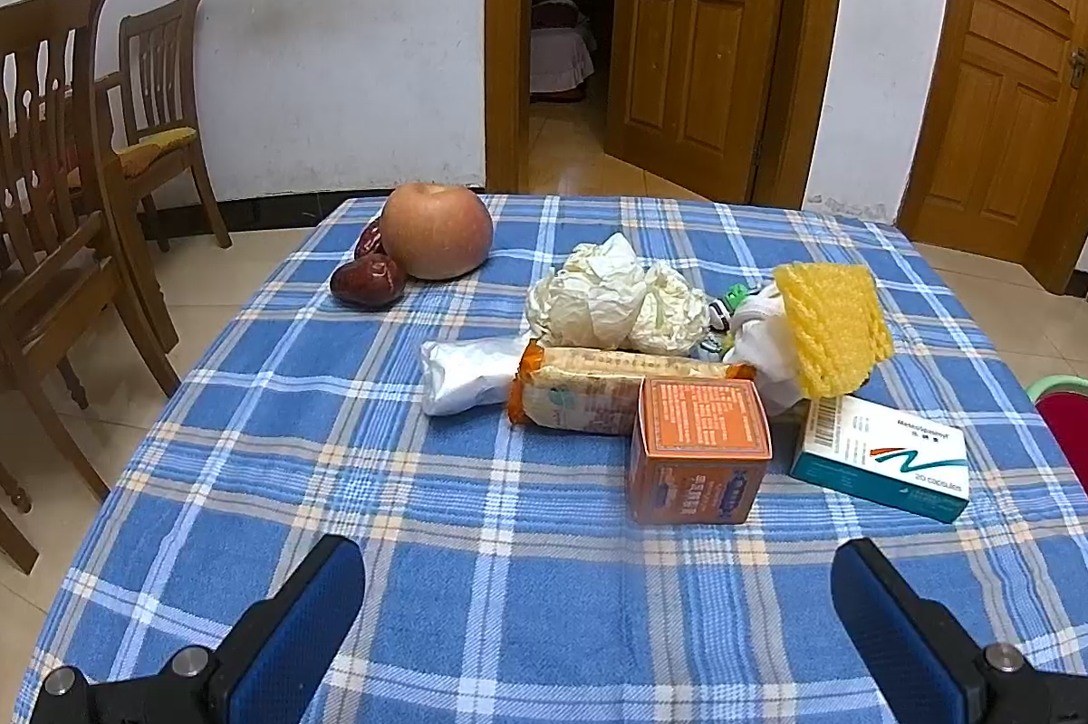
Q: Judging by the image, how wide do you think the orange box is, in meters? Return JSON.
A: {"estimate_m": 0.053}
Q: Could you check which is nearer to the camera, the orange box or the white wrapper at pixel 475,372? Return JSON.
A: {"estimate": "orange box"}
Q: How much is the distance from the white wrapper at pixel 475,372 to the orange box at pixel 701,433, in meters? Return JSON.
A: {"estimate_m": 0.107}
